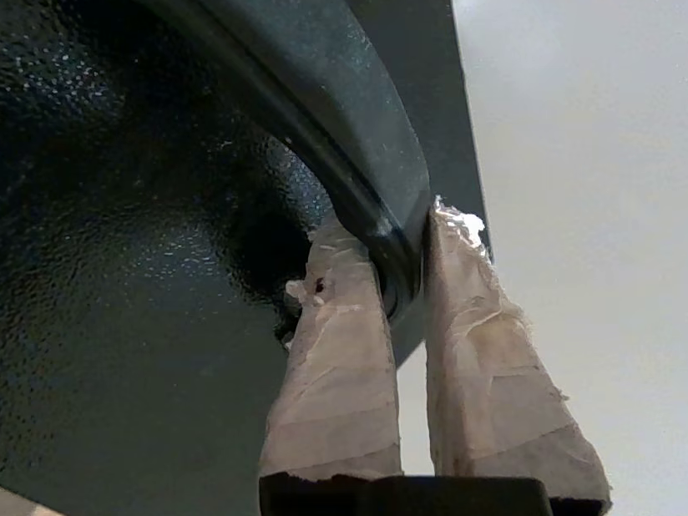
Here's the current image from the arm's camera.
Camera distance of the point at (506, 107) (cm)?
42.8
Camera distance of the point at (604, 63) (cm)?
41.1
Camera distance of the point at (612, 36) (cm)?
41.1
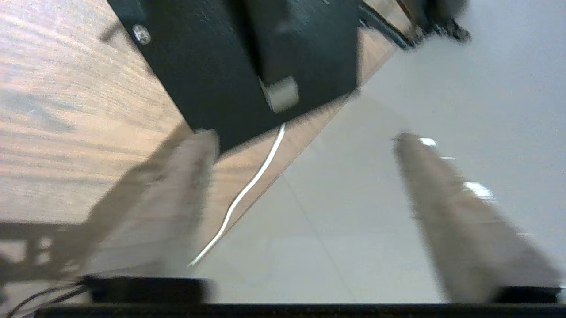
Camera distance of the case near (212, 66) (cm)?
21.0
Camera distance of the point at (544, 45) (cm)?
34.2
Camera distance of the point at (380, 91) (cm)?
48.5
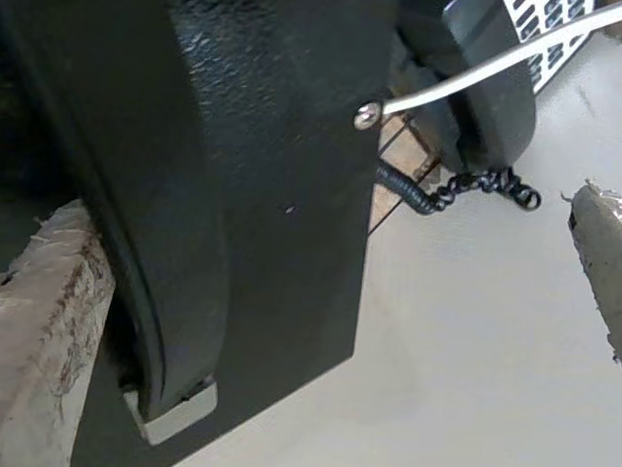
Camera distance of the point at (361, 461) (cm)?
42.5
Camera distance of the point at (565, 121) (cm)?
43.4
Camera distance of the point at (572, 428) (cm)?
37.0
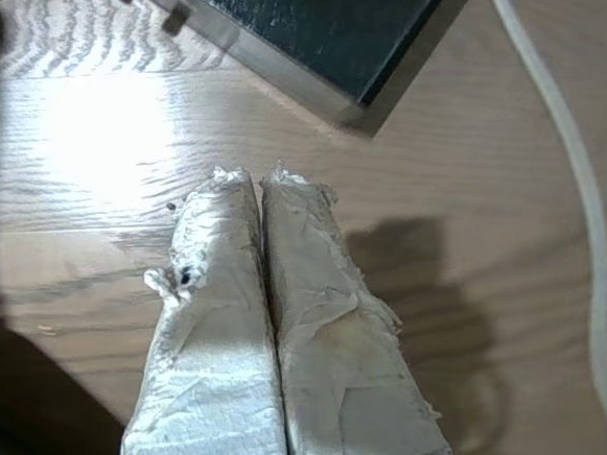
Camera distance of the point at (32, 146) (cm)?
56.2
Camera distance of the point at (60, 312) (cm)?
57.9
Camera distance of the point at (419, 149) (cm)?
59.9
